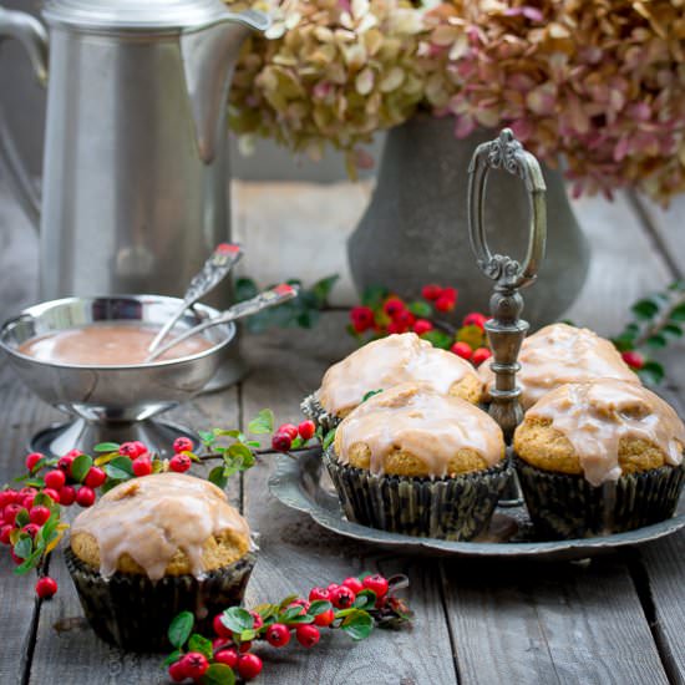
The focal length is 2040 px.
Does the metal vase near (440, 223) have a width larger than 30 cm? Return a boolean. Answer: False
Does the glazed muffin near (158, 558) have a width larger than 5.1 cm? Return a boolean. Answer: True
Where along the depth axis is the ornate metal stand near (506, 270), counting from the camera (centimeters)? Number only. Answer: 83.8
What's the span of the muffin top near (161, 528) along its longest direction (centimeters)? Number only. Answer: 6.5
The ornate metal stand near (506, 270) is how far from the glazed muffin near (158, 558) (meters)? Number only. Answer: 0.196
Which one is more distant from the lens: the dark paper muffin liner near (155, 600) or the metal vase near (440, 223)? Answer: metal vase
